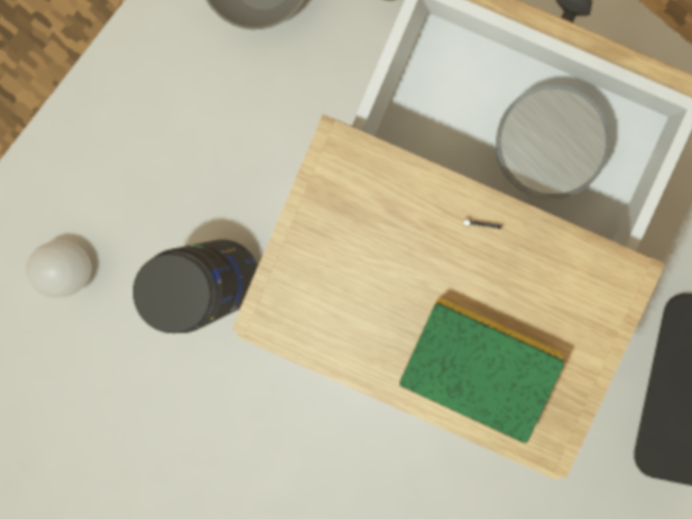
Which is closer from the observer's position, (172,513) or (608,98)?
(608,98)

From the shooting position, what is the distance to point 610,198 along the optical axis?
55.1 centimetres

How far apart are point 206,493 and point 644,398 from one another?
1.760 feet

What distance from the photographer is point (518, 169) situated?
0.529 metres

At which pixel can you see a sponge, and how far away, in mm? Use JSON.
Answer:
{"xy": [482, 370], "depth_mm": 473}

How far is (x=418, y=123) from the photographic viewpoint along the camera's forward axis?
0.575m

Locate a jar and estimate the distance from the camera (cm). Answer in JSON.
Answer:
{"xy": [194, 285], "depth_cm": 75.7}

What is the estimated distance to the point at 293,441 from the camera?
90.8 cm

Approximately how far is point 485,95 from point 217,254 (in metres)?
0.363

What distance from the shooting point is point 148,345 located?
0.932 metres

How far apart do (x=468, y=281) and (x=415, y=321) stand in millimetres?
46

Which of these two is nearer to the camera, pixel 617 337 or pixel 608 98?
pixel 617 337

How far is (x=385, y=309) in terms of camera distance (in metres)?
0.510

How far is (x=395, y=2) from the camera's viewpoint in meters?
0.832

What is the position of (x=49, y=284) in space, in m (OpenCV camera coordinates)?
(-0.325, 0.026, 0.878)

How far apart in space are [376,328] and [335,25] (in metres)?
0.464

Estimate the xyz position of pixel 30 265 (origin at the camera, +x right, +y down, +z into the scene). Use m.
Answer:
(-0.346, 0.005, 0.881)

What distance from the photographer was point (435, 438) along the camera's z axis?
0.874 metres
